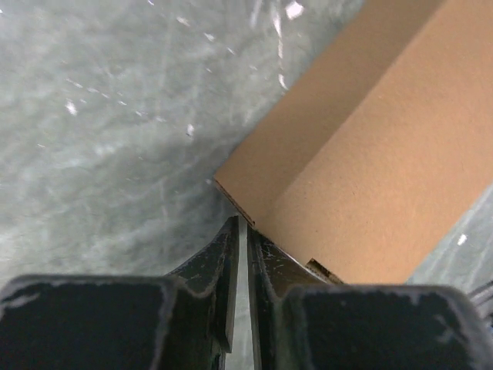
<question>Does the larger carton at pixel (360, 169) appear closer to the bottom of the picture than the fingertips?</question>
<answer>No</answer>
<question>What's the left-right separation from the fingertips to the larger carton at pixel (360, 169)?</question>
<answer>Right 1.9 inches</answer>
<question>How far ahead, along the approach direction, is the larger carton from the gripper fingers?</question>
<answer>Approx. 0.3 inches</answer>
